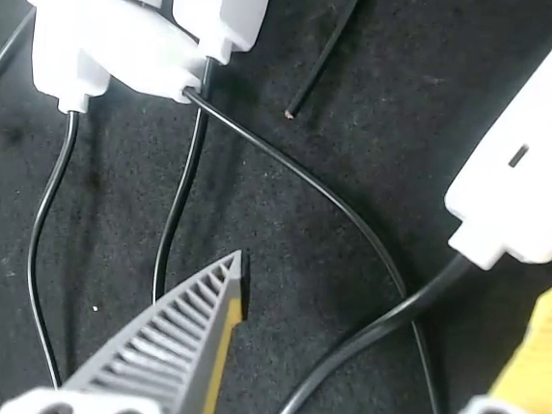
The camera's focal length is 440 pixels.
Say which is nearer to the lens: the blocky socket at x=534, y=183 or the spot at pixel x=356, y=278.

the blocky socket at x=534, y=183

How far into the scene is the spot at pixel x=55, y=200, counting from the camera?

19cm

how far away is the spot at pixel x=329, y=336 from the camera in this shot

14cm

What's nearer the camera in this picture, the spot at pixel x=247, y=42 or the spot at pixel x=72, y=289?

the spot at pixel x=247, y=42

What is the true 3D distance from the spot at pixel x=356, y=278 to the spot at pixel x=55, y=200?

14cm

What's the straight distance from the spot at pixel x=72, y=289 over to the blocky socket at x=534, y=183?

17cm

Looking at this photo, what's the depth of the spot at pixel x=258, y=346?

15cm

